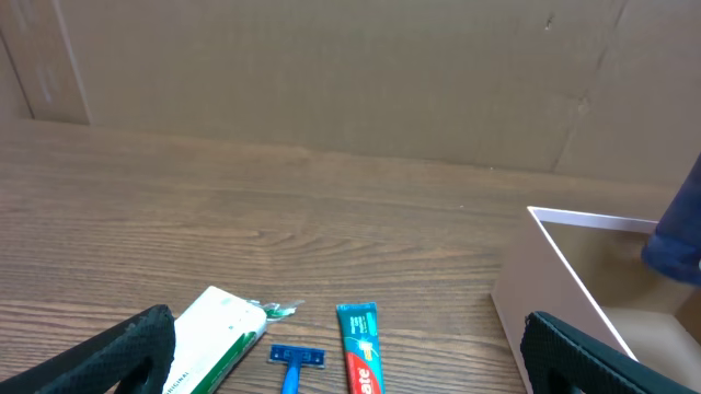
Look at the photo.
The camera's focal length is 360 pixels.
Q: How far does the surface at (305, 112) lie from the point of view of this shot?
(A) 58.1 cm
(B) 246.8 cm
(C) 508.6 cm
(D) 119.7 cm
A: (A) 58.1 cm
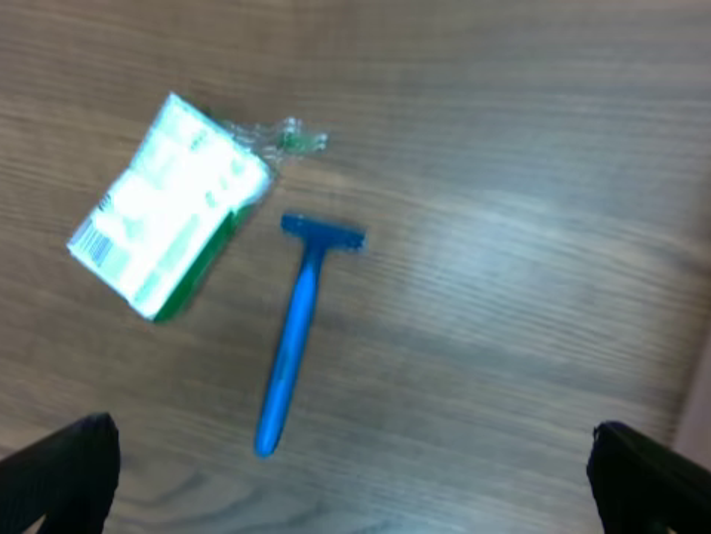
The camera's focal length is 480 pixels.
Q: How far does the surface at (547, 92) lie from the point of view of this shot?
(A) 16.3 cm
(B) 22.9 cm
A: (B) 22.9 cm
